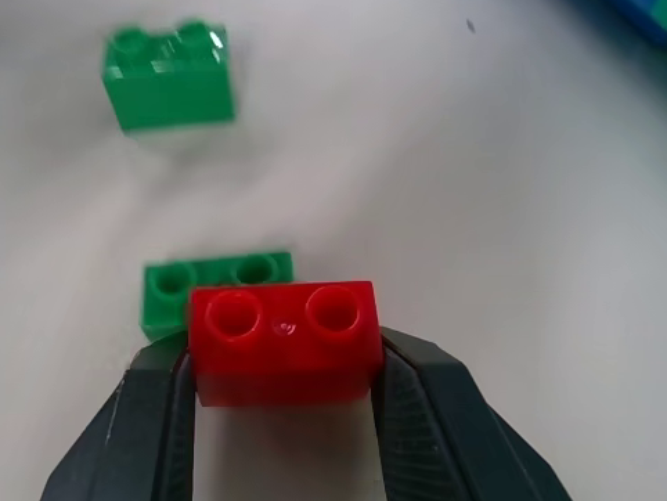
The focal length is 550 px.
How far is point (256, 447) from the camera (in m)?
0.10
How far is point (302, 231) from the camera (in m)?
0.13
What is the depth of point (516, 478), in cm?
6.1
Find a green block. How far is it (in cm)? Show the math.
Position in the image: (166, 80)
Endpoints: (103, 80), (227, 68)
Apparent span = sqrt((227 - 103)^2 + (80 - 68)^2) = 125 px
Actual span: about 3.1 cm
Depth = focal length * actual span / apparent span = 550 * 3.1 / 125 = 13.6 cm
